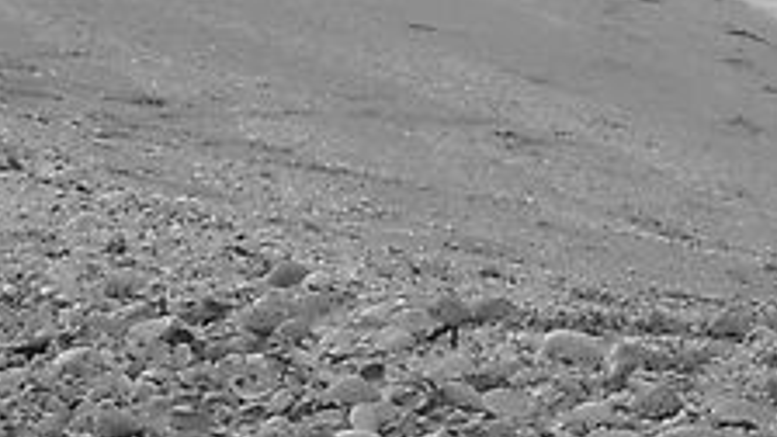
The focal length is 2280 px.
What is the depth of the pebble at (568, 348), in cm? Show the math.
Opposite edges: (541, 340), (605, 354)
Physical span: about 12.5 cm
Span in pixels = sqrt((605 - 541)^2 + (354 - 340)^2) = 66 px
Distance from the camera = focal length * physical span / span in pixels = 2280 * 12.5 / 66 = 431.8 cm
